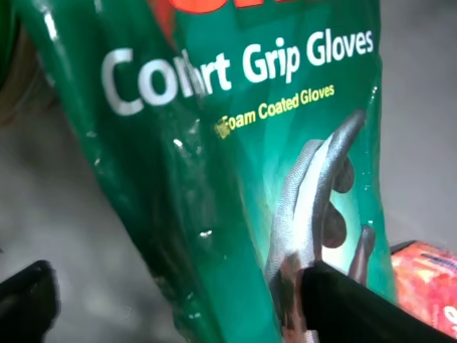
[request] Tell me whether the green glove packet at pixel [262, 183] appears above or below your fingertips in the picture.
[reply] The green glove packet at pixel [262, 183] appears above the fingertips in the picture.
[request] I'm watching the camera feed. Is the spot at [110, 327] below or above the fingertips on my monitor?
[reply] The spot at [110, 327] appears below the fingertips in the photo.
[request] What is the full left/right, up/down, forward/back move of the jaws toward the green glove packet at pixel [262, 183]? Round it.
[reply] It's 1 in to the right, 1 in up and 0 in forward.
